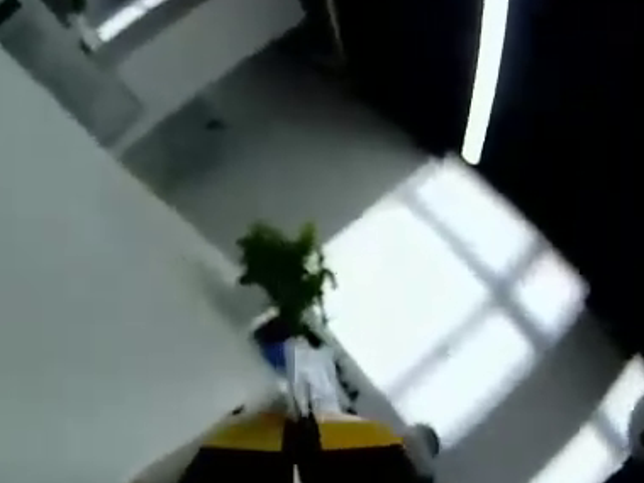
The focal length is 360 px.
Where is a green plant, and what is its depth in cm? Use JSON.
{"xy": [285, 265], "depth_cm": 114.3}
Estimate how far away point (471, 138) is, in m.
2.164
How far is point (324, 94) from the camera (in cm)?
305.0
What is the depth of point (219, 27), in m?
2.304
